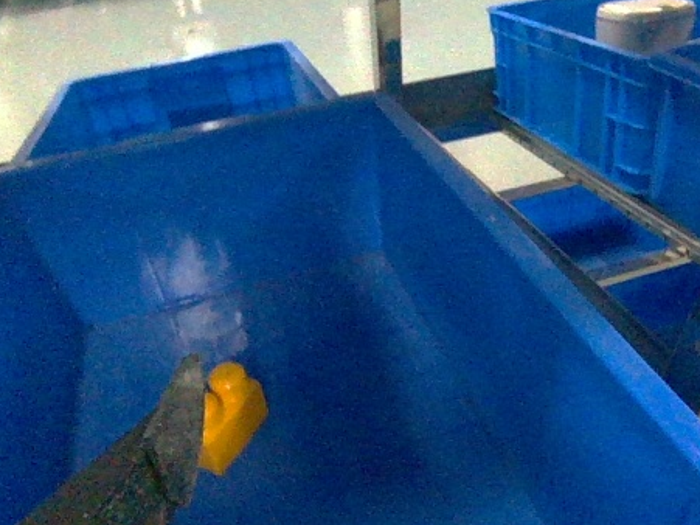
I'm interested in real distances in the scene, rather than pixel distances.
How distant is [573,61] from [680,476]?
672 mm

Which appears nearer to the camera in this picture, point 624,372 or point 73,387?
point 624,372

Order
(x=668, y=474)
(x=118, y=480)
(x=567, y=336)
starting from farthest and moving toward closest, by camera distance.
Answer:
(x=567, y=336)
(x=668, y=474)
(x=118, y=480)

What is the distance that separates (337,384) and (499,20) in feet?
2.293

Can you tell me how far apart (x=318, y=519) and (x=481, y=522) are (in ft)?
0.367

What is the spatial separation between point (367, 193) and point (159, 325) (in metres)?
0.240

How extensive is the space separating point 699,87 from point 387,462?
0.440m

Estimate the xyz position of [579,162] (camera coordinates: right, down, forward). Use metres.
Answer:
(0.315, -0.138, 0.844)

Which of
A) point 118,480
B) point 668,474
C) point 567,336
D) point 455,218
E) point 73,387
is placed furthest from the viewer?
point 73,387

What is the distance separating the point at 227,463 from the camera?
0.471m

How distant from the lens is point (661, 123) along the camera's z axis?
25.52 inches

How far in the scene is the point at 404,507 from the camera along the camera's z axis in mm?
427

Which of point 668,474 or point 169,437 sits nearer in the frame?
point 169,437

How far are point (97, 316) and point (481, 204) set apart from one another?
0.408 m

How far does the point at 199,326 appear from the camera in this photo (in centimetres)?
61.1

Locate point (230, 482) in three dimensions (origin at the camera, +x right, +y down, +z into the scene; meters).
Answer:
(-0.088, 0.162, 0.462)

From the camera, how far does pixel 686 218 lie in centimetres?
66.2

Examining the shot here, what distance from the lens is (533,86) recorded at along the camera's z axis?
3.063 ft

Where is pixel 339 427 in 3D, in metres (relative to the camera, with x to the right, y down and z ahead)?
(-0.009, 0.131, 0.491)

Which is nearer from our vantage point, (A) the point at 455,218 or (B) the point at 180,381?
(B) the point at 180,381

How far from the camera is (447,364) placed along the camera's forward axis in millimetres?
526

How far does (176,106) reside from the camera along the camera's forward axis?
971 millimetres

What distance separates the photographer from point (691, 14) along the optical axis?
91.4 cm
